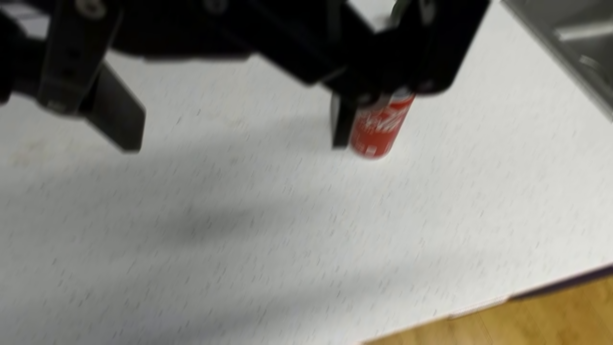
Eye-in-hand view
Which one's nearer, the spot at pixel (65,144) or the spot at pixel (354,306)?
The spot at pixel (354,306)
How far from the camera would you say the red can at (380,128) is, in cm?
38.9 cm
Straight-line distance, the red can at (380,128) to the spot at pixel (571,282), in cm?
111.2 cm
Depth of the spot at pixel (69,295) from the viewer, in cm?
33.6 cm
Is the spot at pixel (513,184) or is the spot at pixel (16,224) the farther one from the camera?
The spot at pixel (513,184)
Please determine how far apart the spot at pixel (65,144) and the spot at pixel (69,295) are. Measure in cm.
18.8 cm
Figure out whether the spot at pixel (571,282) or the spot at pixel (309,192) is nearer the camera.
The spot at pixel (309,192)
